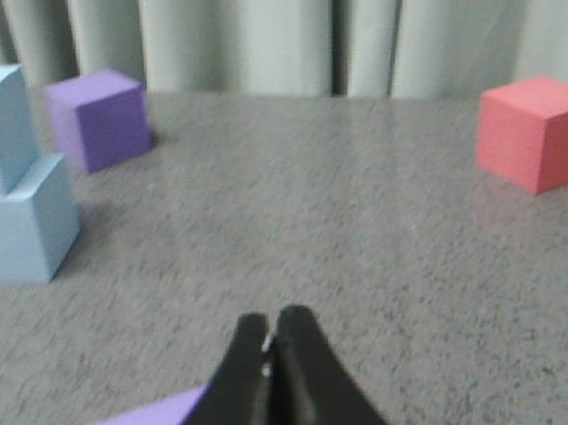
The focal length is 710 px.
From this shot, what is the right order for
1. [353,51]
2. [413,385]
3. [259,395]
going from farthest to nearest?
[353,51] > [413,385] > [259,395]

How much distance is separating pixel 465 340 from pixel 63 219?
0.866 feet

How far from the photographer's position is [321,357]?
9.8cm

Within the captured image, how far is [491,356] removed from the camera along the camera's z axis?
1.246 feet

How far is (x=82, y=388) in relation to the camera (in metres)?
0.374

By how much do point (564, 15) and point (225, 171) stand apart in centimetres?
34.1

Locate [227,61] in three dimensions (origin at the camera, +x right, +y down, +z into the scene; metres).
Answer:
(-0.060, -0.159, 0.744)

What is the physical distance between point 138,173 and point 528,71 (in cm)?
38.5

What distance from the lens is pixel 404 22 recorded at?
659mm

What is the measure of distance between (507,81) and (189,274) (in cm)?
41.0

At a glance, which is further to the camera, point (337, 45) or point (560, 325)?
point (337, 45)

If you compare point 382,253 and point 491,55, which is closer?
point 382,253

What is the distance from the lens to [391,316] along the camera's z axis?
0.410 metres

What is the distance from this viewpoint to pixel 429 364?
37.7 centimetres

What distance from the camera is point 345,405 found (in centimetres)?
8.6

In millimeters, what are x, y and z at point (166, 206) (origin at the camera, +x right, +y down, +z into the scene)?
(-88, -4, 531)

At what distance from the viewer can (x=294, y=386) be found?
9.1cm

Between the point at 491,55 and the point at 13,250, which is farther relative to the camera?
the point at 491,55

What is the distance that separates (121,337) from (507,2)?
1.555 feet

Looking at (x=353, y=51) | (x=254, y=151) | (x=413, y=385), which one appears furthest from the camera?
(x=353, y=51)

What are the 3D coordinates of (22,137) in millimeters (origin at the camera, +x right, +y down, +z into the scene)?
(-164, -48, 446)

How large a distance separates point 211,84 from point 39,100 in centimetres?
17.6

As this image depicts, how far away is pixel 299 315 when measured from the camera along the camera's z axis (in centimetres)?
11.3
